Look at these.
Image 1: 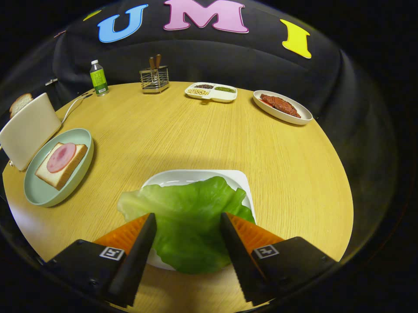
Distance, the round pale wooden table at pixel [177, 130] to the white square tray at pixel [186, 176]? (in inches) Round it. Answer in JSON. {"answer_in": 5}
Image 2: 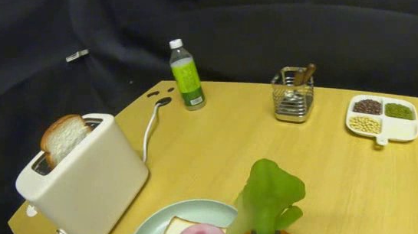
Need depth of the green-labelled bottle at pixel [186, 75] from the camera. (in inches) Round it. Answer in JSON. {"answer_in": 25}
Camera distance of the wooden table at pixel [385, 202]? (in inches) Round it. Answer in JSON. {"answer_in": 11}
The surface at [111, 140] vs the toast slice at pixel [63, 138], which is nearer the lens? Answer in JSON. {"answer": "toast slice at pixel [63, 138]"}
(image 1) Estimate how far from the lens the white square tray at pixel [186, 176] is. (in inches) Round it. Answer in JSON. {"answer_in": 7}
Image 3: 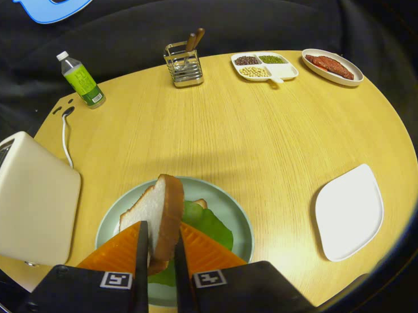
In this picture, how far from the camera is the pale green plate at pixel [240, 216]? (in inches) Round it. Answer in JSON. {"answer_in": 8}
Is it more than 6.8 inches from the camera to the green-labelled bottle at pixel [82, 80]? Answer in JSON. {"answer": true}
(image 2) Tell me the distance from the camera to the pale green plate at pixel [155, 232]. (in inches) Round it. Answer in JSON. {"answer_in": 13}
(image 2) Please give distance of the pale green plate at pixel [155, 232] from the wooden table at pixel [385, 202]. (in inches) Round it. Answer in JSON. {"answer_in": 14}
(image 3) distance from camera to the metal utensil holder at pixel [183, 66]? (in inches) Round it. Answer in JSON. {"answer_in": 15}
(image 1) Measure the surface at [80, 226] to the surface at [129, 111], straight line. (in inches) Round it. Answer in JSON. {"answer_in": 14}
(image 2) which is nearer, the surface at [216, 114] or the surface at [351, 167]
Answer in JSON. {"answer": "surface at [351, 167]"}
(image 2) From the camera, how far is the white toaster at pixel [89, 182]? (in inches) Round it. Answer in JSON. {"answer_in": 14}
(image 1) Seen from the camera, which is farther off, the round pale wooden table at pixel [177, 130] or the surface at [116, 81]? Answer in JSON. {"answer": "surface at [116, 81]"}
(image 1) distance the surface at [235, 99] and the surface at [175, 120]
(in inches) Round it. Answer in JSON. {"answer_in": 9}
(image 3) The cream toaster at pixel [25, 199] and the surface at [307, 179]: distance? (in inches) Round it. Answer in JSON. {"answer_in": 15}
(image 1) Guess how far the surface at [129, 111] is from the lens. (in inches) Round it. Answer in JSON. {"answer_in": 13}
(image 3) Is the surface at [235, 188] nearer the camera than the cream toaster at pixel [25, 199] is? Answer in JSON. {"answer": false}
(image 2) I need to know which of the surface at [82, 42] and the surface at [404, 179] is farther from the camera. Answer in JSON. {"answer": "surface at [82, 42]"}
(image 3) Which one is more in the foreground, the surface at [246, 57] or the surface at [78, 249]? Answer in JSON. {"answer": "surface at [78, 249]"}
